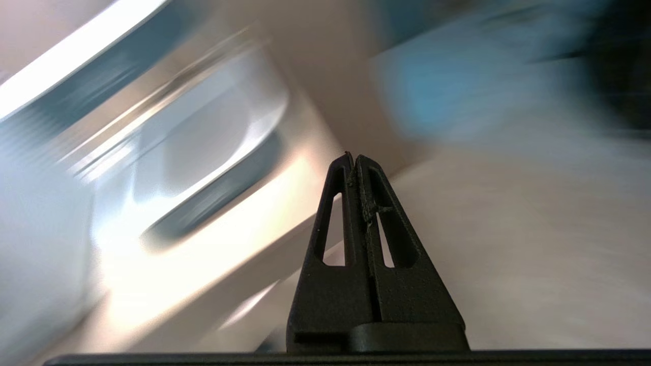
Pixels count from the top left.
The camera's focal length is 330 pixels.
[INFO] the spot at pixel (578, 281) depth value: 105 cm
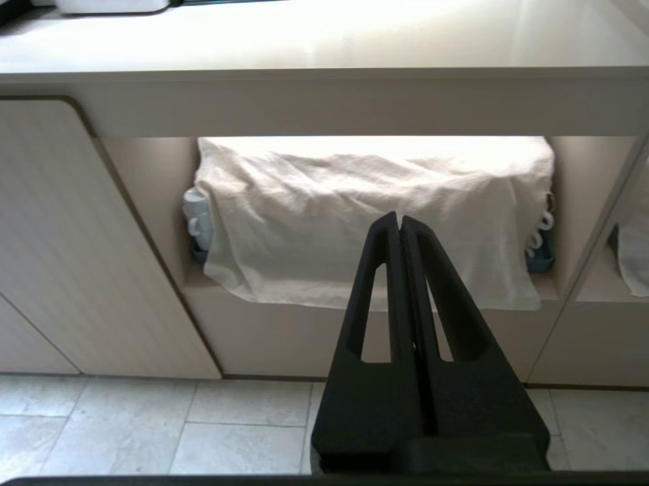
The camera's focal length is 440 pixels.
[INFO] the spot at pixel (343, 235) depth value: 92 cm
